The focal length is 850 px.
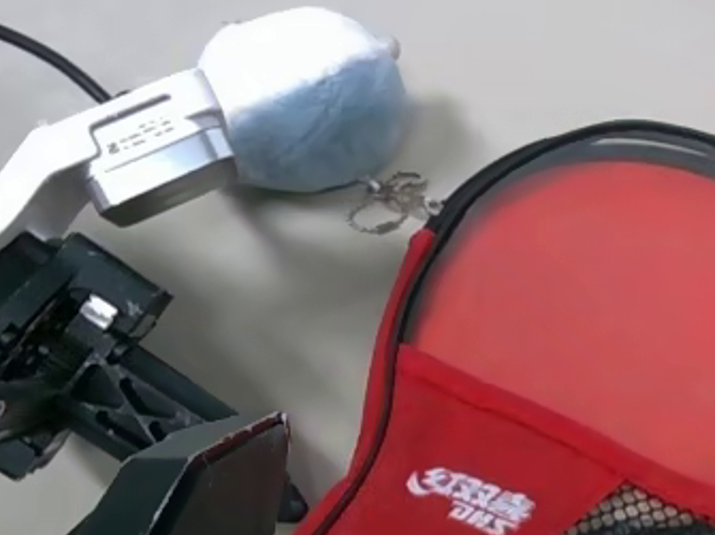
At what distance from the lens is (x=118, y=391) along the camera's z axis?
0.23 metres

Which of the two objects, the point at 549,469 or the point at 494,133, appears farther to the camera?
the point at 494,133

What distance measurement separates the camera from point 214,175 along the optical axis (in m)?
0.24

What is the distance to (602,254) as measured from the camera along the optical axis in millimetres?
294

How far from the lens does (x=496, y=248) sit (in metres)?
0.30

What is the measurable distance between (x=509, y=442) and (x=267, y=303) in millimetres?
108

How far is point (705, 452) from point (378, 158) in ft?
0.54

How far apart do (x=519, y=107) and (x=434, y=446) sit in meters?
0.17

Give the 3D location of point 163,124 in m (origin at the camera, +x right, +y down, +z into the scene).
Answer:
(-0.050, -0.037, 0.234)

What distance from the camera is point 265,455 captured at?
3.80 inches

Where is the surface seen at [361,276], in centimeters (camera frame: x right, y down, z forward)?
(0.2, 0.3, 31.2)

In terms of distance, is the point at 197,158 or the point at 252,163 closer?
the point at 197,158

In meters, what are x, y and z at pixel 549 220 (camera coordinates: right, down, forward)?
(0.070, -0.017, 0.306)

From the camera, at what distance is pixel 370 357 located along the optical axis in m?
0.29

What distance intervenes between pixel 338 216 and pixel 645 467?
155 mm

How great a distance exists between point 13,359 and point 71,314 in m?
0.02

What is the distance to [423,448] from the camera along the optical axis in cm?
24.4

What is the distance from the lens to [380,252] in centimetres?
31.8

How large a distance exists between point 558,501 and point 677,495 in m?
0.03

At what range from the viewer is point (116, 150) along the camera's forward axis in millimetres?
231
